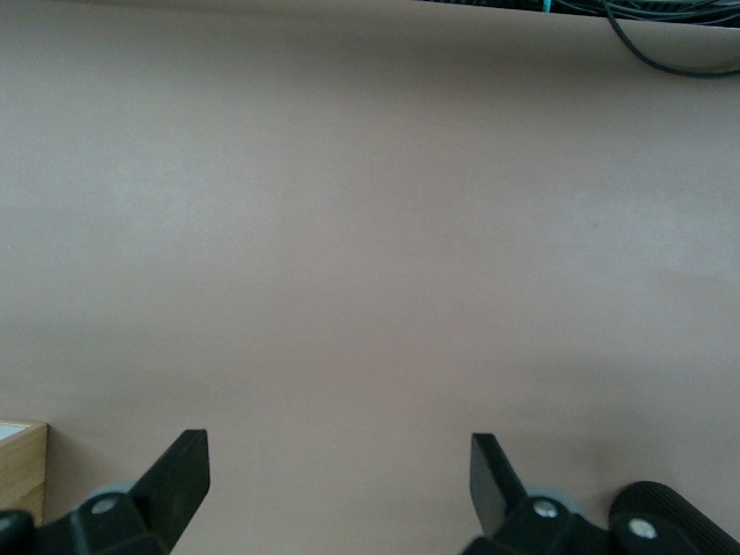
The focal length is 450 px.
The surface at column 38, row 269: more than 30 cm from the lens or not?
yep

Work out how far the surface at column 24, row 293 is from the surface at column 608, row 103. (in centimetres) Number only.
74.8

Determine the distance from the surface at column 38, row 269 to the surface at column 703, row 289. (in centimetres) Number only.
81.1

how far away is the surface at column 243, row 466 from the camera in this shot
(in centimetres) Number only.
55.1

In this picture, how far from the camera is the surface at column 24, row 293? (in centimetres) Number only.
55.1

